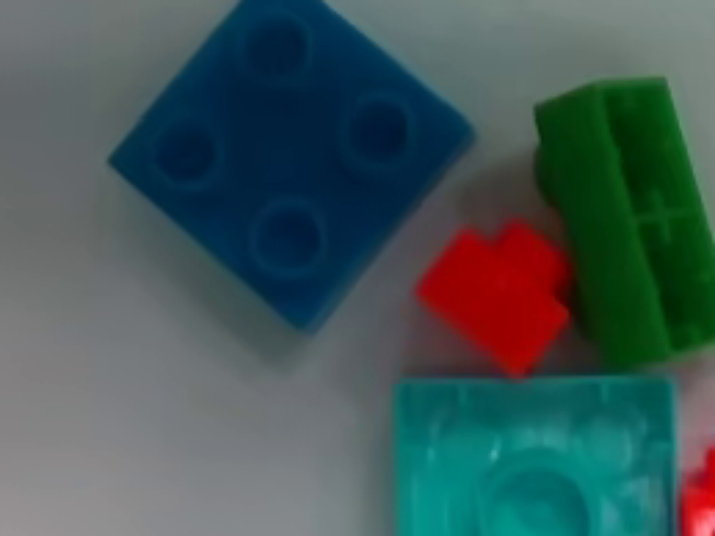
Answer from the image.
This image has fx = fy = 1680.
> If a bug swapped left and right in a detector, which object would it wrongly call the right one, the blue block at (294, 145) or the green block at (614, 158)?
The blue block
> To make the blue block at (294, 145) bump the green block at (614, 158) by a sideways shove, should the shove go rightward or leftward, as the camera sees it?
Rightward
